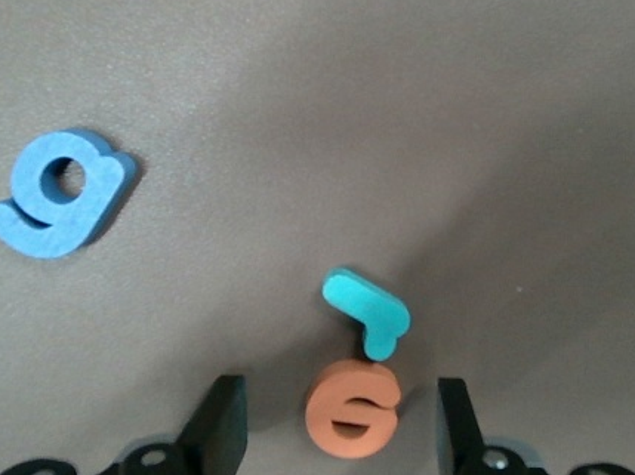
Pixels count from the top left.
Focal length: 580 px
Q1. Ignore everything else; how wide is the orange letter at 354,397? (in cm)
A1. 2.4 cm.

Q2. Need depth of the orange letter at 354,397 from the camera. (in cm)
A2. 16.0 cm.

